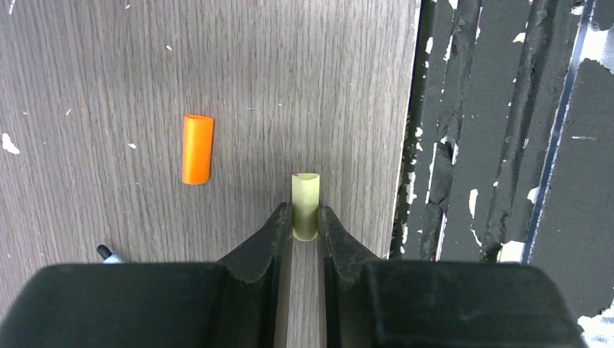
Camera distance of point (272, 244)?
9.4 centimeters.

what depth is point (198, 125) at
13.4 centimeters.

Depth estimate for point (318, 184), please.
14.4 centimeters.

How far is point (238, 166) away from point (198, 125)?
2.6 centimeters.

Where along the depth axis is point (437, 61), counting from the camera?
13.1 centimeters.

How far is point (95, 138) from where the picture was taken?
14.9 centimeters.

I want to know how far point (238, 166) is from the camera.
14.9 centimeters.

